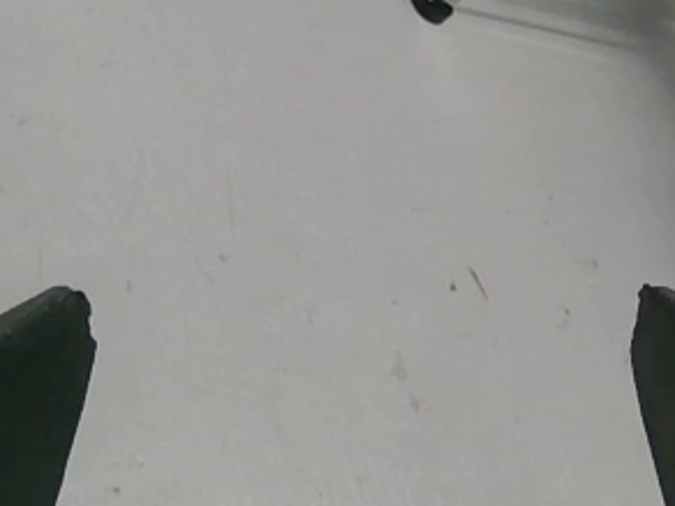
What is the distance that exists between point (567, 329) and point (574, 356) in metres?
0.014

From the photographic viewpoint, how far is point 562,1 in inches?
21.60

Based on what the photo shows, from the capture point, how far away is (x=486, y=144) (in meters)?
0.439

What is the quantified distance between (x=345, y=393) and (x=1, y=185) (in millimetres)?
136

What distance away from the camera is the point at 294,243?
0.342 meters

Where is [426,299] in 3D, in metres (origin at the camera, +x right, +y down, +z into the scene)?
(0.037, 0.018, 0.372)

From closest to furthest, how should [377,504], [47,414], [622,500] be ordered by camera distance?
1. [47,414]
2. [377,504]
3. [622,500]

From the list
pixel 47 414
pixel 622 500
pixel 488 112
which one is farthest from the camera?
pixel 488 112

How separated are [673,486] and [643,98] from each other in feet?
1.549

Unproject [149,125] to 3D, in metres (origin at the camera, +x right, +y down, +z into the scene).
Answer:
(-0.067, -0.045, 0.322)

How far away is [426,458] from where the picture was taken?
338 millimetres

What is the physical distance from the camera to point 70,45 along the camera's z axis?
0.315 metres

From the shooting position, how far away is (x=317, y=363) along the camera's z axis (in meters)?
0.325

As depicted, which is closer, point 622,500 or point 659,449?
point 659,449

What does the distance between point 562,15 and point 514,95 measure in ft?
0.334

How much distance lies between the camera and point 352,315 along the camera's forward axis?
0.344 m

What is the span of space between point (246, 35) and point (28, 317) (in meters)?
0.261

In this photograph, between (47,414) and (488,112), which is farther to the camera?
(488,112)

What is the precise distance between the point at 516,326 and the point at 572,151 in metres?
0.130

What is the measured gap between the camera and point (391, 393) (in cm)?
34.1

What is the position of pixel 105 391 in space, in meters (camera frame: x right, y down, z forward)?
(-0.069, 0.041, 0.274)

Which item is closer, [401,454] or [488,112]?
[401,454]

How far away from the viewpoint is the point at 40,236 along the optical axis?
28.1 cm
